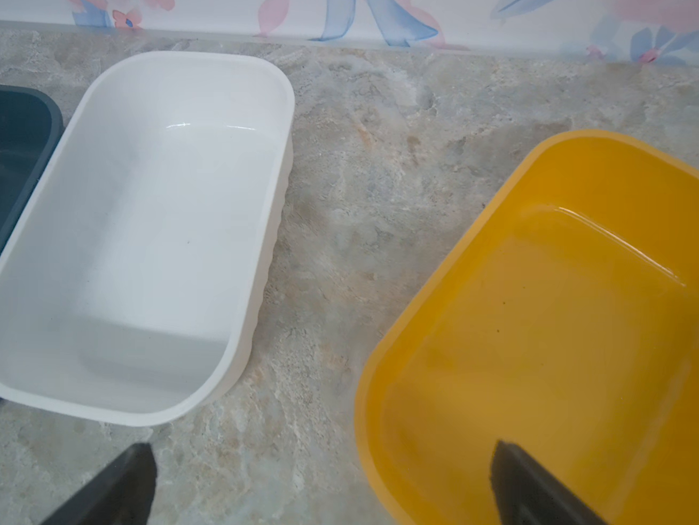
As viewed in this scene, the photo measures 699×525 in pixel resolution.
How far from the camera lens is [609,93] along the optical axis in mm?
328

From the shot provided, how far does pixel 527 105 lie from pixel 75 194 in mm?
376

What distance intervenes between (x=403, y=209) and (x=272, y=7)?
0.255 m

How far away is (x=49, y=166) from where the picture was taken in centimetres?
23.3

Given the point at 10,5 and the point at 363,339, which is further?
the point at 10,5

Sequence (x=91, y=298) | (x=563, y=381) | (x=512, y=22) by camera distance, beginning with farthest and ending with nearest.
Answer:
(x=512, y=22) > (x=91, y=298) > (x=563, y=381)

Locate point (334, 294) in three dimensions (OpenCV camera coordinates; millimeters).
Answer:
(-13, 22, 264)

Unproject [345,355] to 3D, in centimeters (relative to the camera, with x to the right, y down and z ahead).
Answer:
(-0.4, 5.9, 24.8)

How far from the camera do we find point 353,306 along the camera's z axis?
26.1 cm

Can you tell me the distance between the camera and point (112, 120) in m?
0.273

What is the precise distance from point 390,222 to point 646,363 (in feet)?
0.605

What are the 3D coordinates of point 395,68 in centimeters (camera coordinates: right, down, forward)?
(4.2, -17.4, 34.6)

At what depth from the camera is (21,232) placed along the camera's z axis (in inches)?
8.49

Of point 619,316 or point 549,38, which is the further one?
point 549,38

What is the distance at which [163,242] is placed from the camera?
0.279 m

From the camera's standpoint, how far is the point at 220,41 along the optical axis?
0.369 m

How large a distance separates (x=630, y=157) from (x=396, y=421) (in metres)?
0.209

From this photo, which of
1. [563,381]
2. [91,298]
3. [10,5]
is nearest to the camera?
[563,381]

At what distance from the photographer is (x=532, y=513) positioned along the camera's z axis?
0.264 feet

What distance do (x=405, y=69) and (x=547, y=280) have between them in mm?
220

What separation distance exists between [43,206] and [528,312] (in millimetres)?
335

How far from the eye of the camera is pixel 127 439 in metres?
0.232

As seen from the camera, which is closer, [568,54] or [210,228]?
[210,228]
